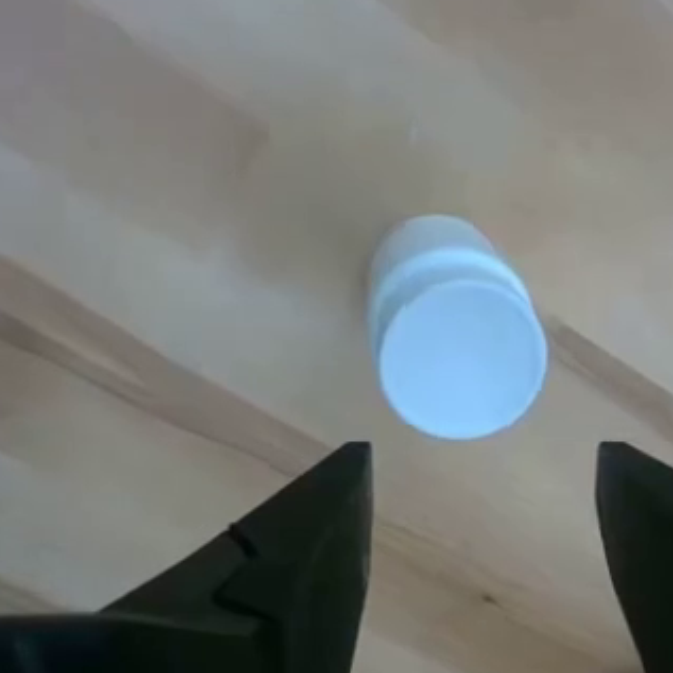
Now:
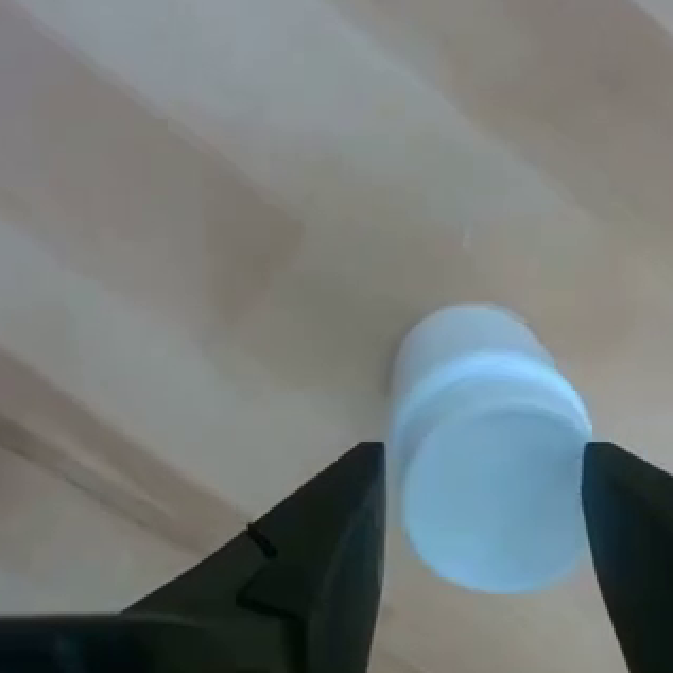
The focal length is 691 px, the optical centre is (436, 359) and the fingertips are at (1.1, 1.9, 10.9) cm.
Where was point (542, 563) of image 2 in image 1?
[505, 406]
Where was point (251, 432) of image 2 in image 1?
[241, 325]
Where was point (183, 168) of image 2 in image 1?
[164, 90]
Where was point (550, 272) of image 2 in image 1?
[494, 171]
